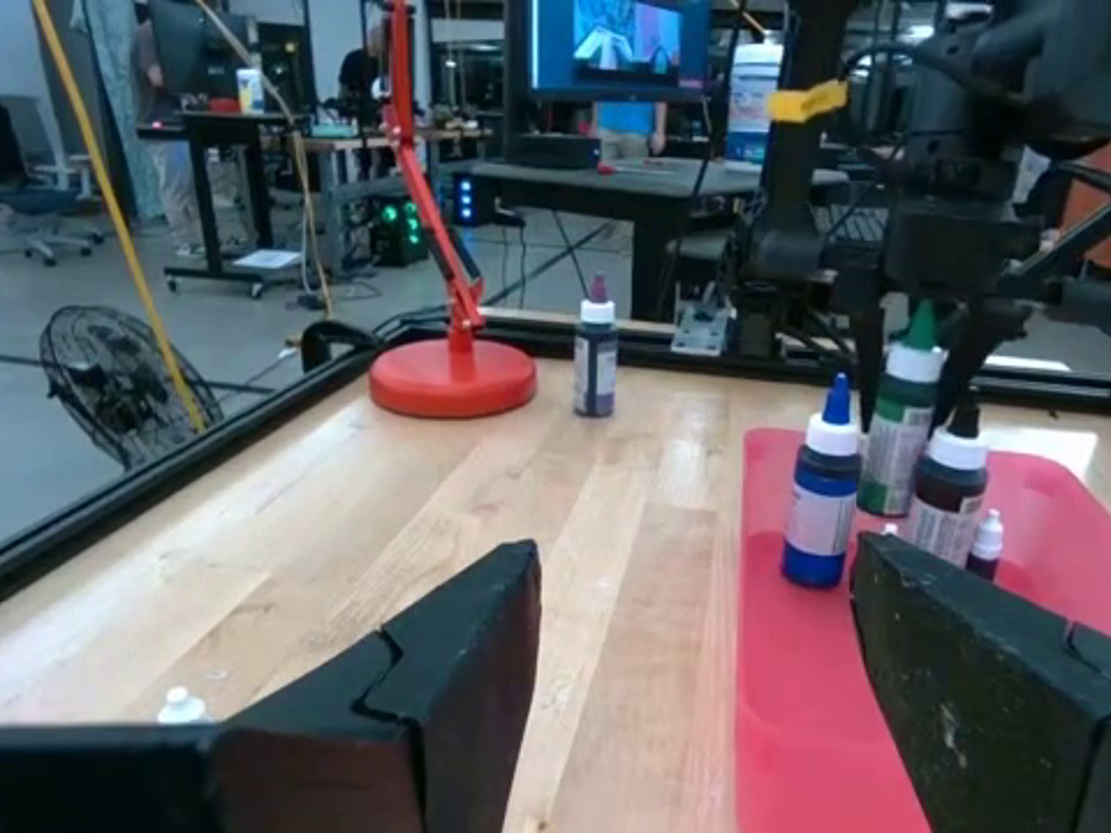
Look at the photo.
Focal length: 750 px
Question: Figure out the length of the blue bottle located at (829,461). Roughly is fine. Spell it out.
Answer: Twelve centimetres.

Question: Any idea how far the white cap located at (989,544) is from the monitor located at (619,49)? Roughly is fine. Spell it out.
Answer: One hundred nine centimetres.

Question: Measure the width of the blue bottle located at (829,461) from the image. Roughly is fine. Spell it out.
Answer: Three centimetres.

Question: Which lies at a shorter distance from the camera: the white cap located at (989,544) or the monitor located at (619,49)?
Answer: The white cap.

